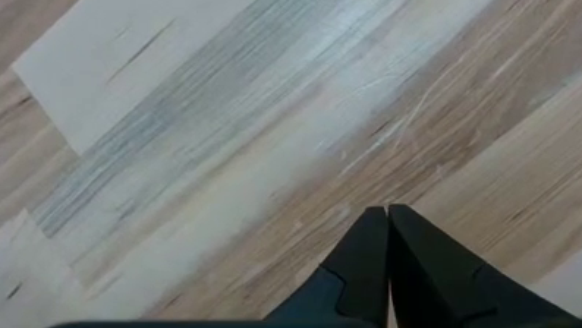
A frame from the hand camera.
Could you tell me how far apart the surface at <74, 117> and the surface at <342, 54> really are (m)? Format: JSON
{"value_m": 0.101}
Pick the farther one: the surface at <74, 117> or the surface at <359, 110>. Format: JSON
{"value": "surface at <74, 117>"}
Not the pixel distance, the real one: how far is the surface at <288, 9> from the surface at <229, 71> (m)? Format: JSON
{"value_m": 0.029}
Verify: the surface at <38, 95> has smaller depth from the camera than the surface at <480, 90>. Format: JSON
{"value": false}
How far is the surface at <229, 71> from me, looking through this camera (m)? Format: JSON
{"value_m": 0.167}
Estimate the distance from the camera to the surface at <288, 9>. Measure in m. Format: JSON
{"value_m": 0.160}
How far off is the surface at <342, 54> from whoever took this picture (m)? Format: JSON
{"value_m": 0.157}
